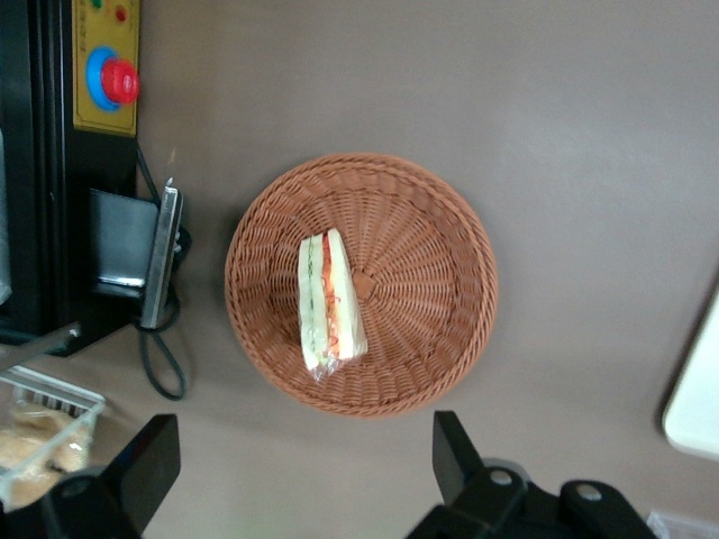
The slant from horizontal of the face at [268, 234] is 60 degrees.
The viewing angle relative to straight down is 13 degrees.
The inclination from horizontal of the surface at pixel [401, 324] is 4 degrees.
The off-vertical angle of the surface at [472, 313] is 24 degrees.
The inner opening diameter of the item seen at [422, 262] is 27.4 cm.
